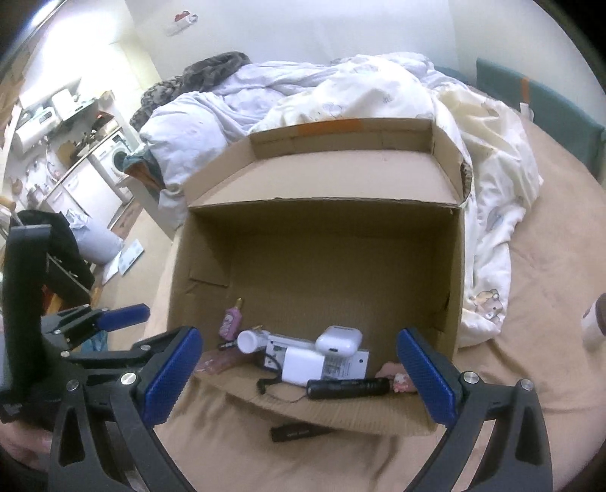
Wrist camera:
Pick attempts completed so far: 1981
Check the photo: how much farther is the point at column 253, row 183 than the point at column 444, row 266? 6.2 centimetres.
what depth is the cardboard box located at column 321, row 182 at 21.4 centimetres.
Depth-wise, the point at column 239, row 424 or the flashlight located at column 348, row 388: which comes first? The flashlight located at column 348, row 388.
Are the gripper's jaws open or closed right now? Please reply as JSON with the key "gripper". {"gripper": "open"}
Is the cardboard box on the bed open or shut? Open
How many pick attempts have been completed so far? 1981 pick attempts
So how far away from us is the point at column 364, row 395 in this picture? 20.1 centimetres.
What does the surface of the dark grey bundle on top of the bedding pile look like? It has a mottled mix of dark and lighter grey patches.
